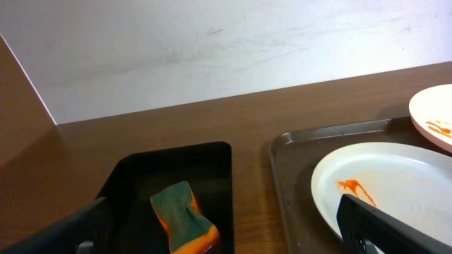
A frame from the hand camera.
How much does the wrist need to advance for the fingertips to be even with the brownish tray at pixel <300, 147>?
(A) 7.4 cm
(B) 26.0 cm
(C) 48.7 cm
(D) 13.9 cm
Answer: B
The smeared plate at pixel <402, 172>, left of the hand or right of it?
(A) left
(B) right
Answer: B
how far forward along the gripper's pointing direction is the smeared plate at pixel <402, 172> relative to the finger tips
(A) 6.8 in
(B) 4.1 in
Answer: A
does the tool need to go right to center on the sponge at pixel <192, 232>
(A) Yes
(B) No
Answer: B
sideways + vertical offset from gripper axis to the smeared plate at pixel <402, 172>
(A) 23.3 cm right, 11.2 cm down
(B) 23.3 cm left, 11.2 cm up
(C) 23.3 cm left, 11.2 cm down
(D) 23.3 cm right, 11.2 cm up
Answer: A
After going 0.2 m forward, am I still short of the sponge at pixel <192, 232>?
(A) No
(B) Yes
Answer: A
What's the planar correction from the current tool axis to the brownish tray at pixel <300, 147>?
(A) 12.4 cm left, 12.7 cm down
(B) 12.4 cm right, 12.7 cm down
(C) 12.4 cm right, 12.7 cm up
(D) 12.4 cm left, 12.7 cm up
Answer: B
